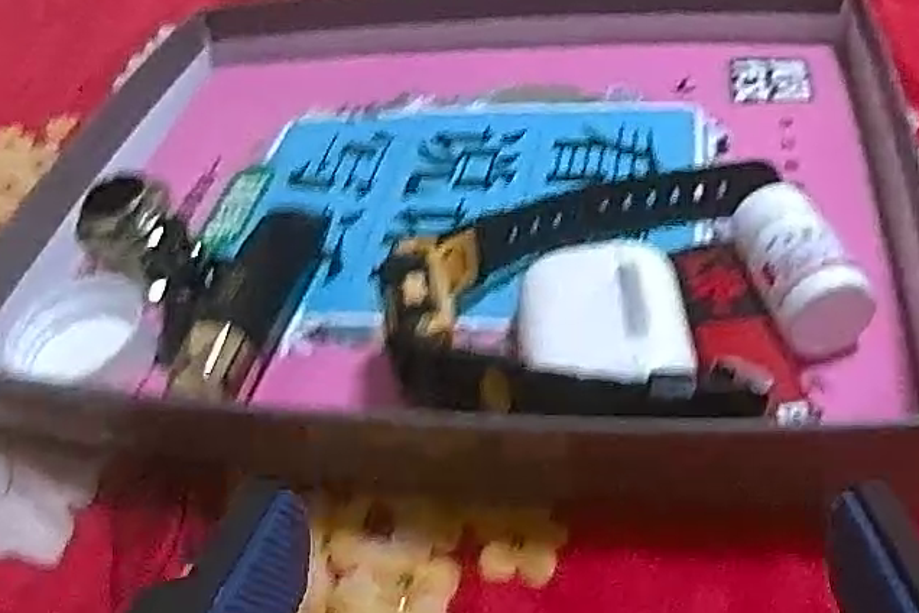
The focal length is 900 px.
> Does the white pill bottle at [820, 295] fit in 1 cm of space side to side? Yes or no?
no
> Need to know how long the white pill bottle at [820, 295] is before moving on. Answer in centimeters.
5
